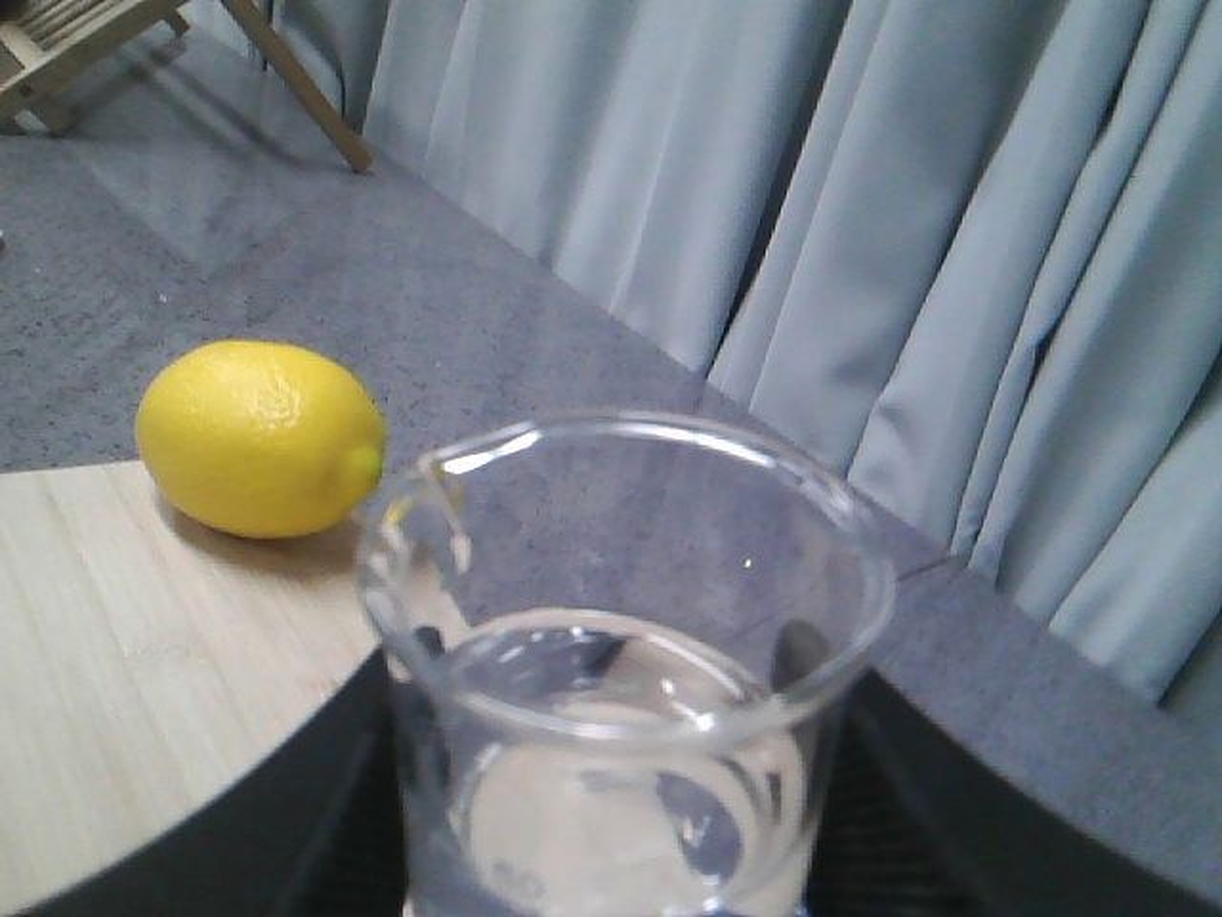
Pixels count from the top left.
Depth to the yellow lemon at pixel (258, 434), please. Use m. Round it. 0.29 m
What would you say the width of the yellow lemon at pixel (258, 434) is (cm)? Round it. 8 cm
